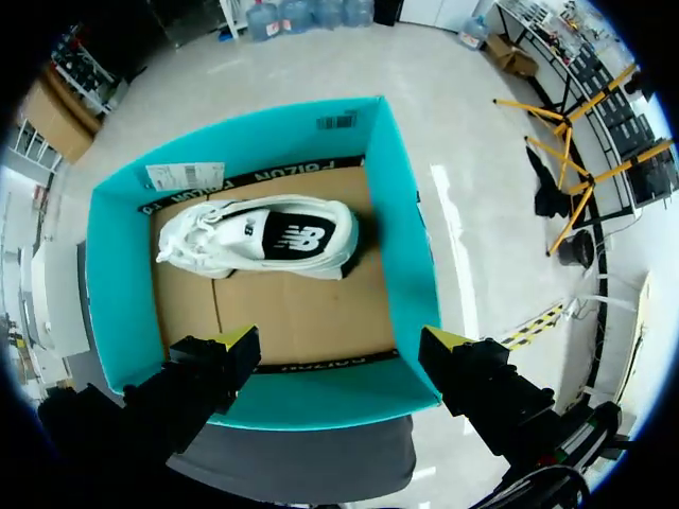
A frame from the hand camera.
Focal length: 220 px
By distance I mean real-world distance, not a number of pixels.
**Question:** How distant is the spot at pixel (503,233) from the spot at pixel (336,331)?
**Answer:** Just about 1.292 meters.

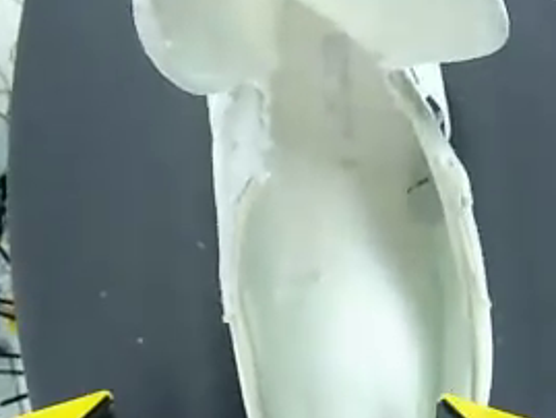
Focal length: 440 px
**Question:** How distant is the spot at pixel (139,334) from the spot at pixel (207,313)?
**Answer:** Just about 0.038 meters.

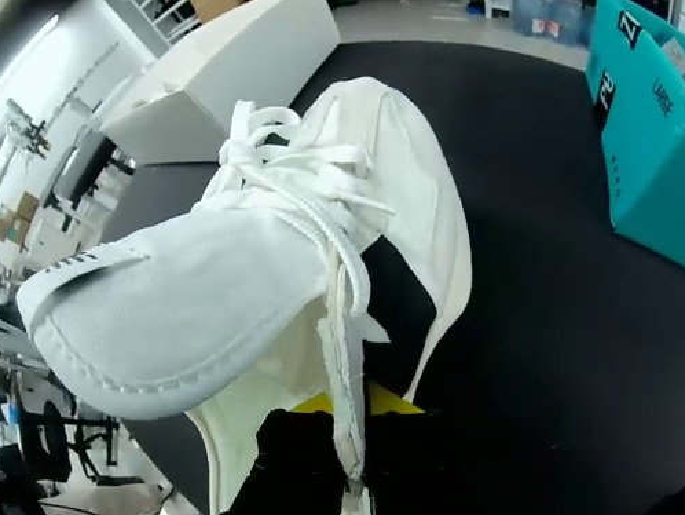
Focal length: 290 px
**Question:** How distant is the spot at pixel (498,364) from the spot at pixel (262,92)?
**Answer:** Just about 0.386 meters.

